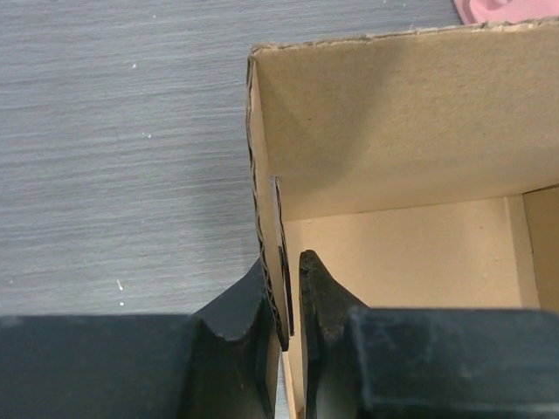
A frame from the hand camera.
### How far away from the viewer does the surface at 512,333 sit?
It's about 1.3 inches away.

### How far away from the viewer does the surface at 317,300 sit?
It's about 3.6 inches away.

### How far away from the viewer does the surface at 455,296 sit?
It's about 13.9 inches away.

